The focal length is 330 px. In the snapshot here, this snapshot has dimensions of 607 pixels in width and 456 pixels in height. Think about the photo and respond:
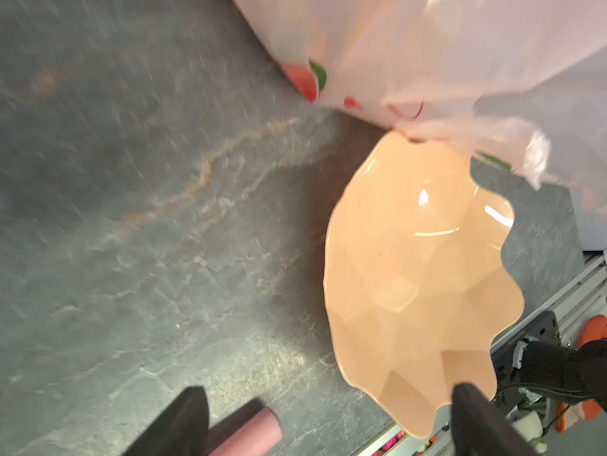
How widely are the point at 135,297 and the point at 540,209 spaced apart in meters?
0.569

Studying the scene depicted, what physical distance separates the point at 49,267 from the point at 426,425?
12.14 inches

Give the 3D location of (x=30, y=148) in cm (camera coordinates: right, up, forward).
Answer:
(-17.7, 4.9, 22.7)

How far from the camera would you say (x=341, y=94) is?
0.839 ft

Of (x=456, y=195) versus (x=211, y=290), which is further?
(x=456, y=195)

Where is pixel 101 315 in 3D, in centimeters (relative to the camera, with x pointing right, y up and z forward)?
(-13.8, -5.6, 24.0)

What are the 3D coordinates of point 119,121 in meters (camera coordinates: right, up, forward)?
(-0.134, 0.073, 0.251)

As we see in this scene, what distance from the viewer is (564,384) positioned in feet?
1.233

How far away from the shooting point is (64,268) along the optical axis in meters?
0.232

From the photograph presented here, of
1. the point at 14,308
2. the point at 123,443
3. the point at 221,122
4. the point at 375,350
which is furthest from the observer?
the point at 375,350

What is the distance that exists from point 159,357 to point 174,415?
19.5 cm

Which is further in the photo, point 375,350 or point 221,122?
point 375,350

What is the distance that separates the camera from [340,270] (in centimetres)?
30.2

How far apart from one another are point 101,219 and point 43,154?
5.2cm

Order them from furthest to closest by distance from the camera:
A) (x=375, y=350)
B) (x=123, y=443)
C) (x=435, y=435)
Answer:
(x=435, y=435) → (x=375, y=350) → (x=123, y=443)

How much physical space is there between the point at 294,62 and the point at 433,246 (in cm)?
23.9

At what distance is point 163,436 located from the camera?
7.5 cm

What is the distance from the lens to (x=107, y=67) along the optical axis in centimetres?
24.9

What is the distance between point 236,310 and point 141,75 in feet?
0.615

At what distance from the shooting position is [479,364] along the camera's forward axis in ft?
1.107

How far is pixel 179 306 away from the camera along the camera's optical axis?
0.263m

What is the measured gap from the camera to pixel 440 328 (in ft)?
1.179

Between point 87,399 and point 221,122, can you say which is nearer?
point 87,399
